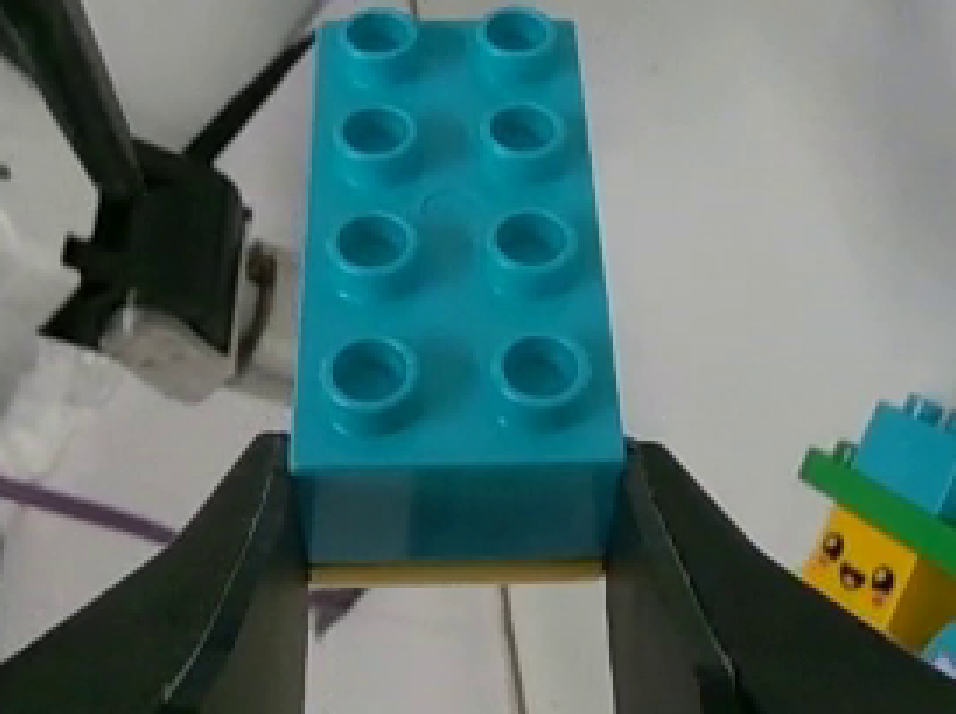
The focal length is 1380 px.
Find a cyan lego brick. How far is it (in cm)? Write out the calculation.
Pixel: (453, 355)
Edges: (303, 288), (604, 283)
Size in pixels = sqrt((604 - 303)^2 + (288 - 283)^2) = 301 px
Physical size: about 3.1 cm
Depth = focal length * physical size / size in pixels = 1380 * 3.1 / 301 = 14.2 cm
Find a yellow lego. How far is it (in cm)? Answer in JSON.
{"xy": [866, 568], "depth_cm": 33.5}
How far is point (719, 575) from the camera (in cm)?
10.2
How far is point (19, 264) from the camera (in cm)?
50.9
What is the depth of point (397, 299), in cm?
14.1
